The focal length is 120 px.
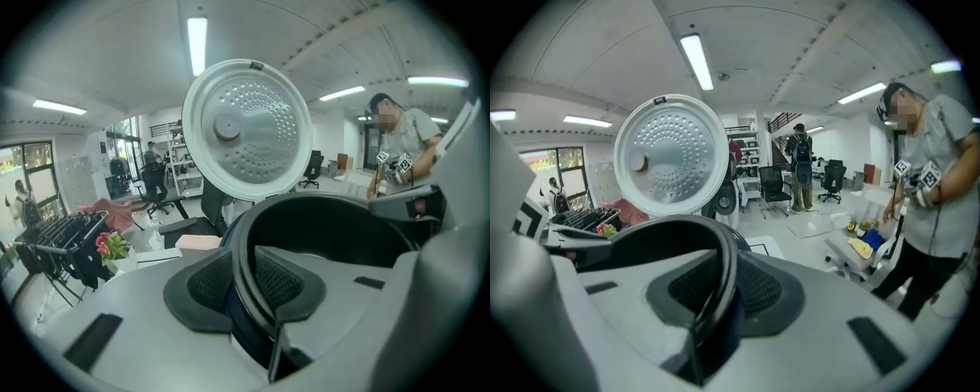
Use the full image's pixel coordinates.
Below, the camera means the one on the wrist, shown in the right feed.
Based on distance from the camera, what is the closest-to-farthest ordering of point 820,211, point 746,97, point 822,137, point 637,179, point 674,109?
1. point 674,109
2. point 637,179
3. point 820,211
4. point 746,97
5. point 822,137

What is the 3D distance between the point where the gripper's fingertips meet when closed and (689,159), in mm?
194

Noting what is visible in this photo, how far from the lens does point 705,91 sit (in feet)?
6.892

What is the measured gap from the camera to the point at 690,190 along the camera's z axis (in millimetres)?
242

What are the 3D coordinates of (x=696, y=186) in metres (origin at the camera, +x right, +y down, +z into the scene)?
(-0.066, -0.020, 0.242)

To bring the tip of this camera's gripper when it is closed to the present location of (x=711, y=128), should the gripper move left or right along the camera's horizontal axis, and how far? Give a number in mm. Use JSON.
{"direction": "left", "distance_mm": 28}

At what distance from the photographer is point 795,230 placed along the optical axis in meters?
1.700

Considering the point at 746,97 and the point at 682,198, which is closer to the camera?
the point at 682,198

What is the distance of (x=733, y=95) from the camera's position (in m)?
2.393

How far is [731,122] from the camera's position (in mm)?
3551

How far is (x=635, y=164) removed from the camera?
21.0cm

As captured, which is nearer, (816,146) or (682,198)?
(682,198)

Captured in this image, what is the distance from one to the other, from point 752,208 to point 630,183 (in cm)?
259.0

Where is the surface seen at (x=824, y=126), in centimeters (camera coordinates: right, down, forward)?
(380.2, -272.5, 334.9)

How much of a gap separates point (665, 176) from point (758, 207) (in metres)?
2.621

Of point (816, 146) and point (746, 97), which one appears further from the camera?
point (816, 146)

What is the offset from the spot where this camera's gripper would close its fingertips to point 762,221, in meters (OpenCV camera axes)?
(0.672, 0.425, 2.024)

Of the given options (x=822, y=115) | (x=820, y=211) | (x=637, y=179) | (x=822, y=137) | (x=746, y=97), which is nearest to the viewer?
(x=637, y=179)

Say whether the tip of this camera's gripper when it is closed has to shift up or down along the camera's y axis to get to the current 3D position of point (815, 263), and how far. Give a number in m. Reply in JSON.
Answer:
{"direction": "down", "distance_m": 0.735}

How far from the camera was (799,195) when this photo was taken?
2.012 metres

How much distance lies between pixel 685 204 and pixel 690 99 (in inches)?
8.72

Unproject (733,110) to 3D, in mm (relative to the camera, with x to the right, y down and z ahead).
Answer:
(164, -2451, 2875)

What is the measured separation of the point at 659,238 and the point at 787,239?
5.929 ft

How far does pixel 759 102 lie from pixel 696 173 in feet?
12.702

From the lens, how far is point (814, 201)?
2632 mm

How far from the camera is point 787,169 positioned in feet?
8.931

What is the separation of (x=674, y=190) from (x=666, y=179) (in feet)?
0.102
